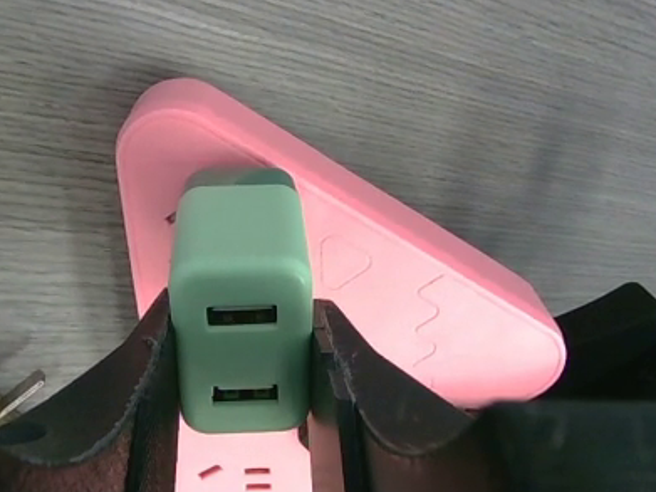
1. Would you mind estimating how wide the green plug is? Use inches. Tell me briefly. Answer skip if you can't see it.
1.0 inches wide.
